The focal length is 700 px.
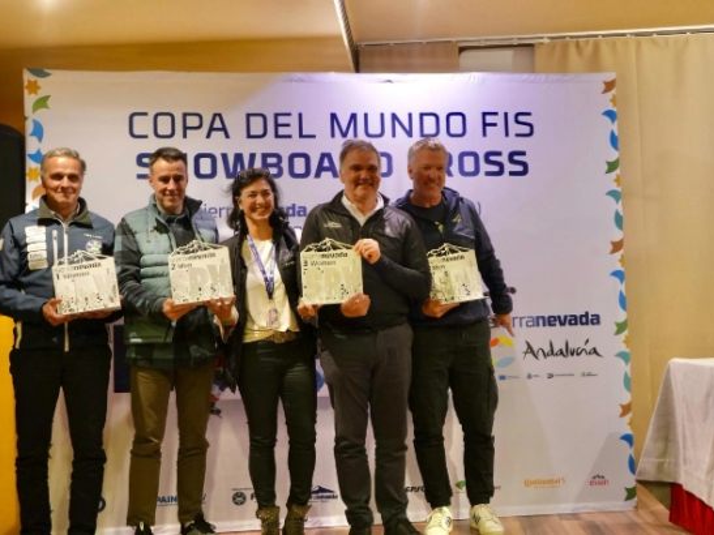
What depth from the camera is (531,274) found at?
3.21 metres

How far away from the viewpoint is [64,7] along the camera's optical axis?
2.90m

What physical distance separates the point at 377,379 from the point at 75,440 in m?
1.15

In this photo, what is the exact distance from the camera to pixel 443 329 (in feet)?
8.84

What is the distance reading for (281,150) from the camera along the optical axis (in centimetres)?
315

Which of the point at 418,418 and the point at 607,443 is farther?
the point at 607,443

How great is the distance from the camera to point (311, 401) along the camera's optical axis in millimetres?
2569

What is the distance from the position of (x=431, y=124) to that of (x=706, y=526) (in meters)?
1.99

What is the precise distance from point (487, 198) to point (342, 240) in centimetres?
97

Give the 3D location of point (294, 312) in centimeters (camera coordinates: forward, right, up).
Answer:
(257, -23, -17)

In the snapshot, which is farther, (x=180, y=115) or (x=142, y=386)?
(x=180, y=115)

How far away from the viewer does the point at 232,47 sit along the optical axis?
11.6ft

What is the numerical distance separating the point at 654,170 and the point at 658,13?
0.82 m

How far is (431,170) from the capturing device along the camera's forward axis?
8.96 ft

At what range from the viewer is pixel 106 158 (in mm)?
3054

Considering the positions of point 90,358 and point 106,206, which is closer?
point 90,358

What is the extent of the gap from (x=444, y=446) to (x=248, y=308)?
1032mm

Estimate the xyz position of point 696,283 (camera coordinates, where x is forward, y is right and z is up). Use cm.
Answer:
(382, 185, -9)

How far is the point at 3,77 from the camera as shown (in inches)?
140

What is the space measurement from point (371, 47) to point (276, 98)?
3.22ft

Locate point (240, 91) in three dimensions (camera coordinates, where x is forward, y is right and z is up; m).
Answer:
(3.16, -0.53, 0.80)
